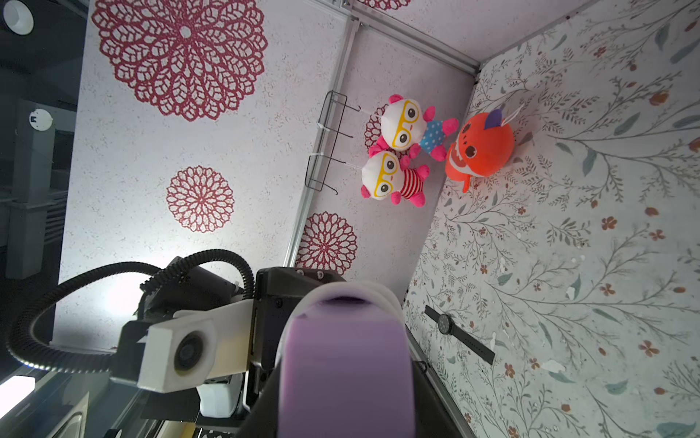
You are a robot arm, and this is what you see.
the point at <576, 319> depth value (cm): 32.6
the point at <207, 418> depth from viewpoint (cm): 22.6
the point at <224, 137> depth value (cm): 64.7
